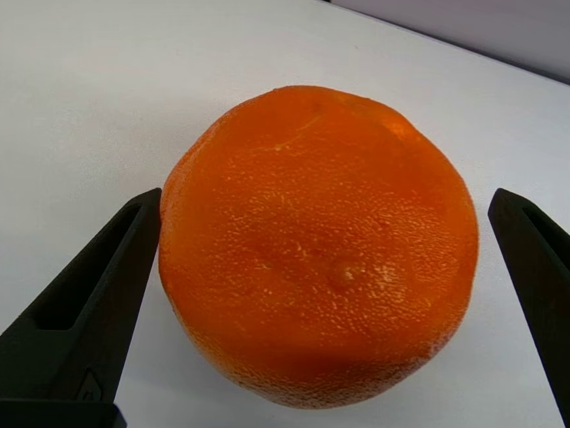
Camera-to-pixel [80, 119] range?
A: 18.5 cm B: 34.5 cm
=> A
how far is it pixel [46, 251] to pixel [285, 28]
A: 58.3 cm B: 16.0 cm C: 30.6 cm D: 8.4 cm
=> B
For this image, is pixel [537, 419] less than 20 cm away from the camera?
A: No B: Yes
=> A
